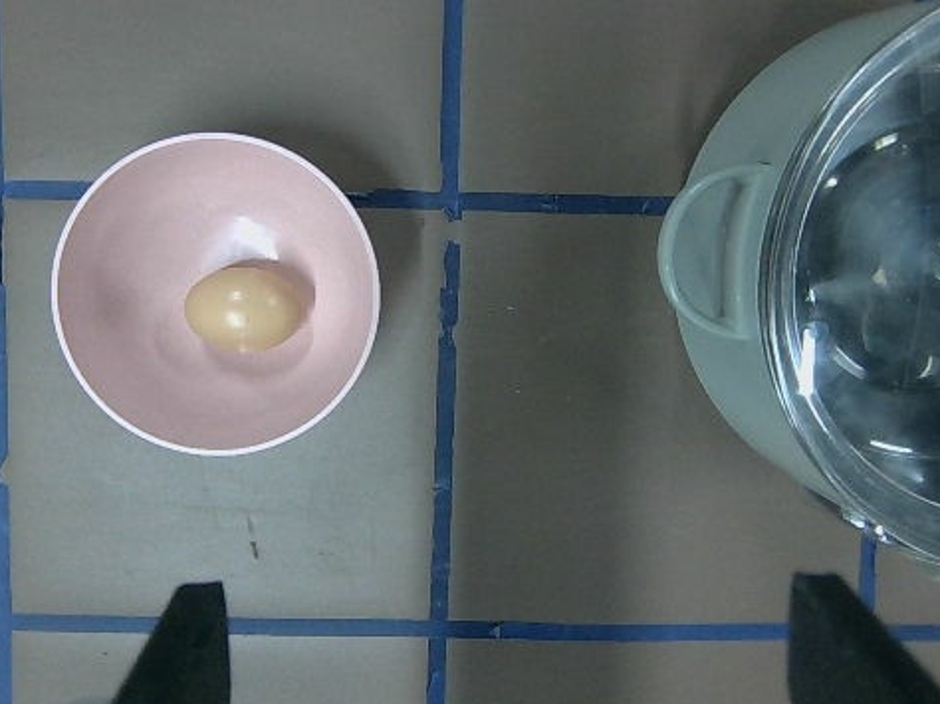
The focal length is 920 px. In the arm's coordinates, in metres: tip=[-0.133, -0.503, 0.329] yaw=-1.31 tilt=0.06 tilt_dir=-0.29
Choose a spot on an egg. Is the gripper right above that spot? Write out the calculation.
Egg: at (246, 308)
Where the gripper would land: (437, 343)
Offset right in the image ≈ -0.095 m
Offset up in the image ≈ 0.025 m
Image right, in the arm's axes = (cos(yaw), sin(yaw)) = (cos(-1.31), sin(-1.31)) = (0.258, -0.966)
Image up, in the arm's axes = (-sin(yaw), cos(yaw)) = (0.966, 0.258)
Move = offset right × image right + offset up × image up = -0.095 × (0.258, -0.966) + 0.025 × (0.966, 0.258) = (0.000, 0.098) m
Goal = tip + move = (-0.133, -0.503) + (0.000, 0.098) = (-0.133, -0.405) m
Length of the move = √(0.000² + 0.098²) = 0.098 m
Lined up (within 0.02 m)? 0.098 ≥ 0.02, so no
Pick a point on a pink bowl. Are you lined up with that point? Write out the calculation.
Pink bowl: at (193, 205)
Where the gripper would land: (437, 343)
Offset right in the image ≈ -0.125 m
Offset up in the image ≈ 0.076 m
Image right, in the arm's axes = (cos(yaw), sin(yaw)) = (cos(-1.31), sin(-1.31)) = (0.258, -0.966)
Image up, in the arm's axes = (-sin(yaw), cos(yaw)) = (0.966, 0.258)
Move = offset right × image right + offset up × image up = -0.125 × (0.258, -0.966) + 0.076 × (0.966, 0.258) = (0.041, 0.140) m
Goal = tip + move = (-0.133, -0.503) + (0.041, 0.140) = (-0.092, -0.363) m
Length of the move = √(0.041² + 0.140²) = 0.146 m
Lined up (within 0.02 m)? 0.146 ≥ 0.02, so no
